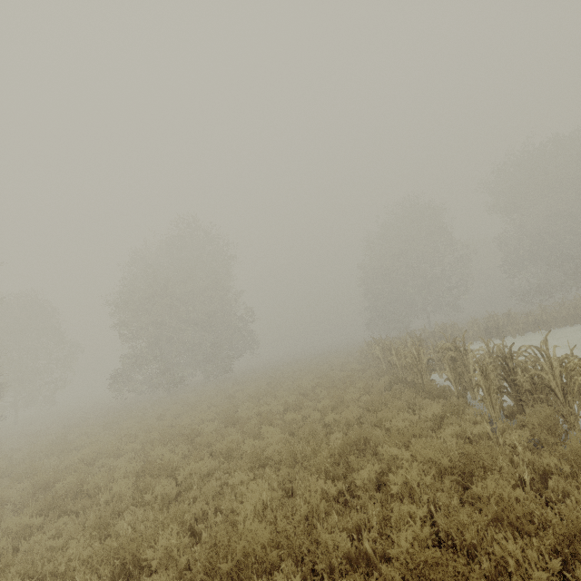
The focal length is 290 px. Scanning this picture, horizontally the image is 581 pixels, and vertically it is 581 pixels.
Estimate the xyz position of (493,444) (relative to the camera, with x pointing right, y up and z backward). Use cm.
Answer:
(387, -294, -555)

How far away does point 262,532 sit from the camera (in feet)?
12.6

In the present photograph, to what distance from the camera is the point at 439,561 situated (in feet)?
8.79

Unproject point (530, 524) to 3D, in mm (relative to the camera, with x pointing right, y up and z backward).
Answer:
(2680, -2609, -3242)

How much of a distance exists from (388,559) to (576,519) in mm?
2088

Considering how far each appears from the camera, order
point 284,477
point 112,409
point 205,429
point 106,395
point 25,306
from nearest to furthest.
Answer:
1. point 284,477
2. point 205,429
3. point 112,409
4. point 25,306
5. point 106,395

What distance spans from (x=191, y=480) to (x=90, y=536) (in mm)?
1831

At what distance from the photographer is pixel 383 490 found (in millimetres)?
4738

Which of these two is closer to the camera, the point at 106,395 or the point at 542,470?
the point at 542,470

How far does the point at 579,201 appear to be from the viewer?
28703 millimetres

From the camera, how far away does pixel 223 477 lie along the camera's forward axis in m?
6.54

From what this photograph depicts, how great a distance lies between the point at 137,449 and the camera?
1011 cm

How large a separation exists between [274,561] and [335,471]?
2.23 m

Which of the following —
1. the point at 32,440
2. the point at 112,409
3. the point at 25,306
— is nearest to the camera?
the point at 32,440

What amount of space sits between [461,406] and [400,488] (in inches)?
174

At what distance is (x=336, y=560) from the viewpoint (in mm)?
3465

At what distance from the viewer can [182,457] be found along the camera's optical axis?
28.5 ft

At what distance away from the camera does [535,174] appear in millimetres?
31344

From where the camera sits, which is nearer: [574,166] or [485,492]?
[485,492]

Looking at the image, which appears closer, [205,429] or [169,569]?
[169,569]

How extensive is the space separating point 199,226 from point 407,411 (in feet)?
100.0
